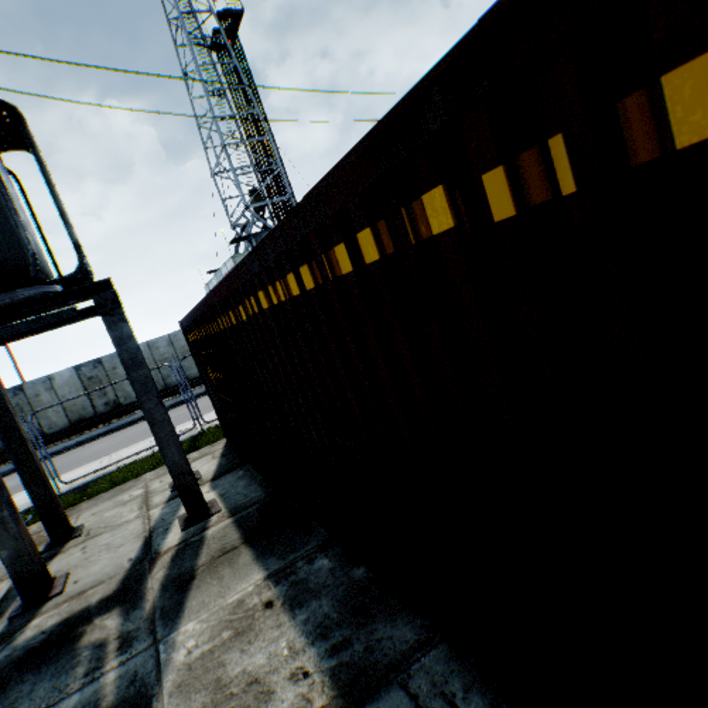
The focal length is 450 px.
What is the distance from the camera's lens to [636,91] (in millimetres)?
1083

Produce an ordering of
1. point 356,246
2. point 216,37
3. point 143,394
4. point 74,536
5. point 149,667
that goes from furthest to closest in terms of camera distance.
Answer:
point 216,37, point 74,536, point 143,394, point 149,667, point 356,246

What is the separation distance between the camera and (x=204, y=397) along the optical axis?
2189 cm

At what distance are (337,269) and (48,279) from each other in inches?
221

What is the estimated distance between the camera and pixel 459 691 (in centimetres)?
264

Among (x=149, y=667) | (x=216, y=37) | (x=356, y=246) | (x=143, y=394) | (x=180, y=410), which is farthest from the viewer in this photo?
(x=216, y=37)

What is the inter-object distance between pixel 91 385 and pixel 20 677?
21901 millimetres

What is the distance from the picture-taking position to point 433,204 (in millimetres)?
1772

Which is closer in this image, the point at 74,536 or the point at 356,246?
the point at 356,246

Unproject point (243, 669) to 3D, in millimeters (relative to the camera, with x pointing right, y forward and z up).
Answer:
(-844, 3368, -2395)

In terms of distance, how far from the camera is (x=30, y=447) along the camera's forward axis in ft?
24.3

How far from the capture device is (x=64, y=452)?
19.9 metres

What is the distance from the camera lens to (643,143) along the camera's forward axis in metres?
1.11

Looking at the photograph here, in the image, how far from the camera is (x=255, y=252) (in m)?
3.80

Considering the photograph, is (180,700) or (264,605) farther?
(264,605)

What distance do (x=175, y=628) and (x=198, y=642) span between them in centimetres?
45

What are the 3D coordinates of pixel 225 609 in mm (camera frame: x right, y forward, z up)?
(-1217, 4174, -2407)

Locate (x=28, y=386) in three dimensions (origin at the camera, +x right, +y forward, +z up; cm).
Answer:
(-1627, 2209, -164)

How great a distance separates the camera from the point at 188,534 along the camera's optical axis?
20.1 feet

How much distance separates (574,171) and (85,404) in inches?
1044

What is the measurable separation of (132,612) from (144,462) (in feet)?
23.6

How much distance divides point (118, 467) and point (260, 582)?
29.9 ft

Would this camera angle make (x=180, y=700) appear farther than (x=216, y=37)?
No
